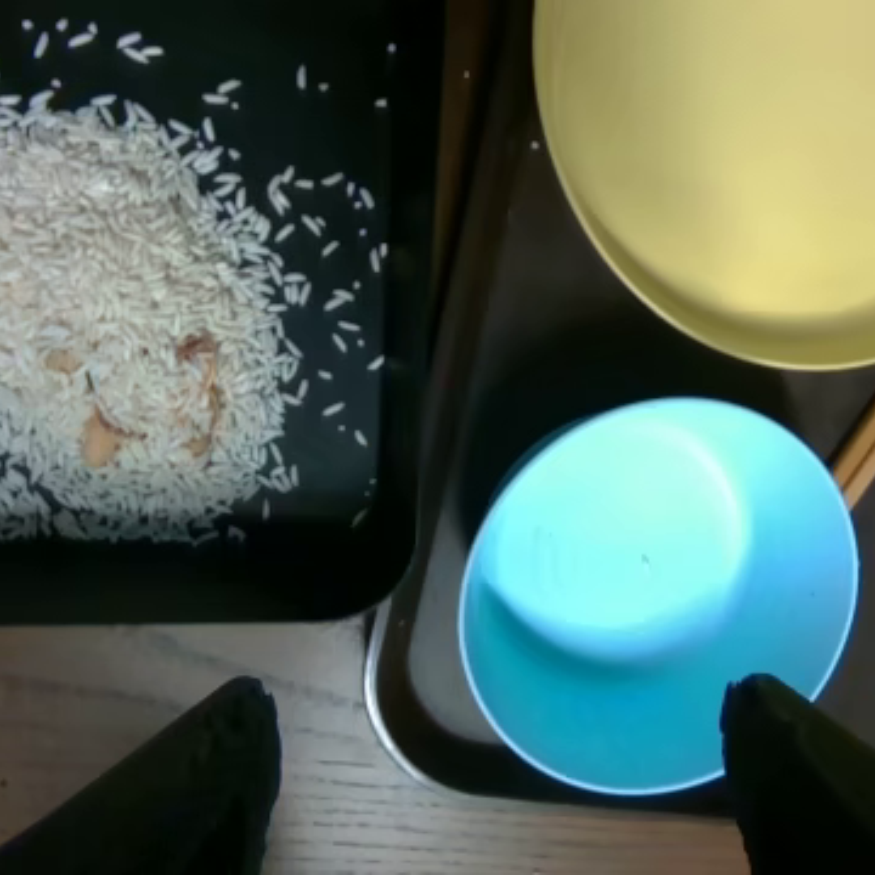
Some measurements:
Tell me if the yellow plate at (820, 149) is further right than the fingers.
yep
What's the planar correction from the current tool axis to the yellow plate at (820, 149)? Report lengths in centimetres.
right by 10.5 cm, up by 4.5 cm
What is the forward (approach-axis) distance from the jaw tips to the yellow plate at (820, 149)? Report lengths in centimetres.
19.8 cm
